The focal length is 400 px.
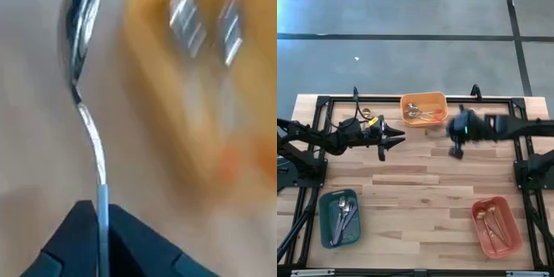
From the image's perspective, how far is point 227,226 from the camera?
0.320 m

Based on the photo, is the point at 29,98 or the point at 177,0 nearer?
the point at 29,98

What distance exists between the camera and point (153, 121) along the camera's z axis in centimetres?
33.1

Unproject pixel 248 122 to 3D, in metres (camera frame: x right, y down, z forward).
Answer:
(0.090, -0.013, 0.355)

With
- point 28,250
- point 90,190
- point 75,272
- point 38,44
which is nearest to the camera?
point 75,272

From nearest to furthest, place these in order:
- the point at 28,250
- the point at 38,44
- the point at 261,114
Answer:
the point at 28,250 < the point at 38,44 < the point at 261,114

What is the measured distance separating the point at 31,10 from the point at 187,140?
0.171m

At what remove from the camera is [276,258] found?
0.324 meters

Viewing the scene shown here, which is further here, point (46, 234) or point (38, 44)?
point (38, 44)

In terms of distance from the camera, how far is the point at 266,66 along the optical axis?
0.379 meters

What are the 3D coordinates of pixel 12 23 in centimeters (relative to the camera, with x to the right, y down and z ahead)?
(-10.5, -9.6, 32.0)

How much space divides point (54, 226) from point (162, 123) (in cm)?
11.8

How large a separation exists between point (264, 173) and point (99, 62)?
0.526 feet

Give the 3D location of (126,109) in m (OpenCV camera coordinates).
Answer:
(-0.011, -0.024, 0.327)

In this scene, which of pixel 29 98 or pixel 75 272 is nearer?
pixel 75 272

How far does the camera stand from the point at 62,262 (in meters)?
0.067

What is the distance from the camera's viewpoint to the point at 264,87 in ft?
1.226

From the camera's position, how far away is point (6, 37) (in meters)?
0.313

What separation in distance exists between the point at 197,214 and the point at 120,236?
24.0 cm

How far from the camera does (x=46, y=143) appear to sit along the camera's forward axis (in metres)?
0.293

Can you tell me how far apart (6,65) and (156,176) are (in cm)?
14.7

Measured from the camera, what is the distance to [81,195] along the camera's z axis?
0.288 metres

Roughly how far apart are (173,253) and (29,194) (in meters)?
0.217
